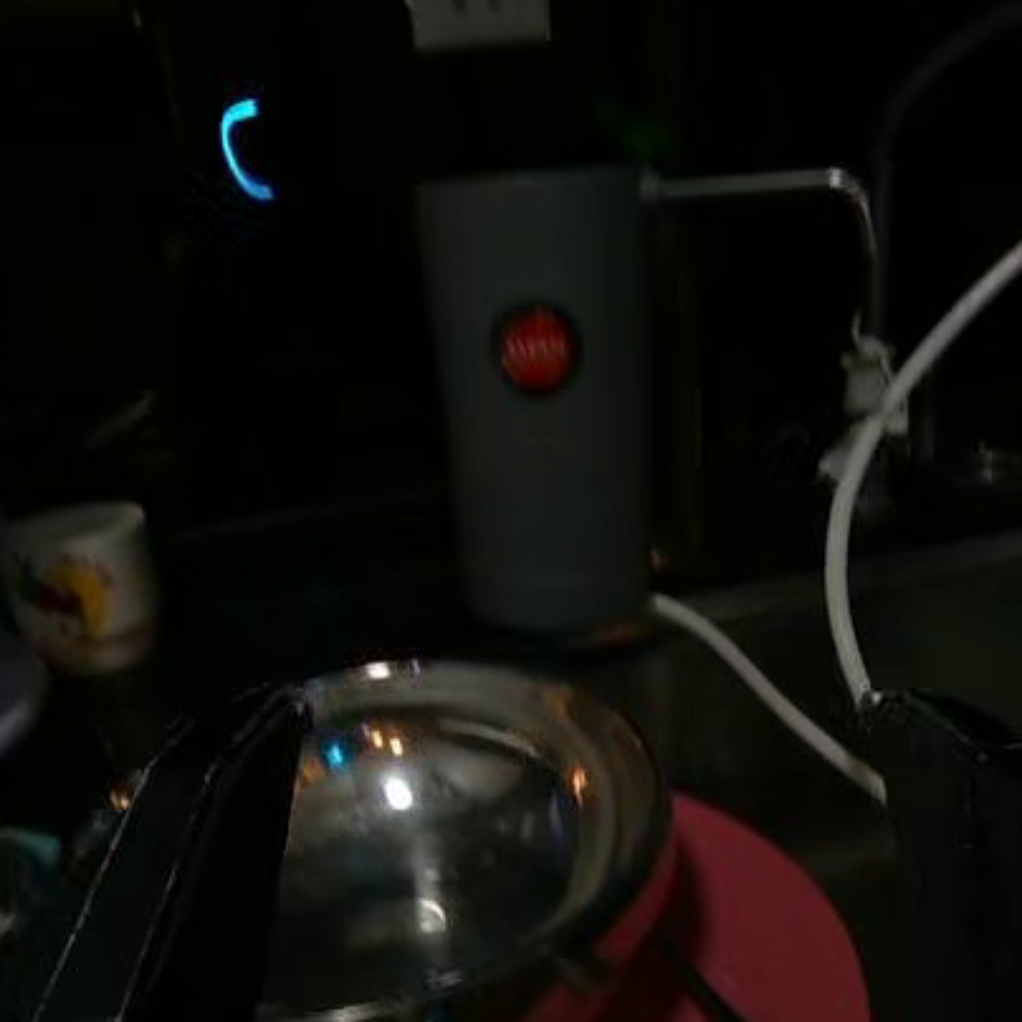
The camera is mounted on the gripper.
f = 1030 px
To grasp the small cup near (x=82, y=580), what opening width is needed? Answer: approximately 7.8 cm
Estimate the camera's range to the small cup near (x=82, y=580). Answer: approximately 55.2 cm
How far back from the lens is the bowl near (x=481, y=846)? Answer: approximately 31.1 cm
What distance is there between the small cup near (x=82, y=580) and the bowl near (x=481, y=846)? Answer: approximately 33.9 cm
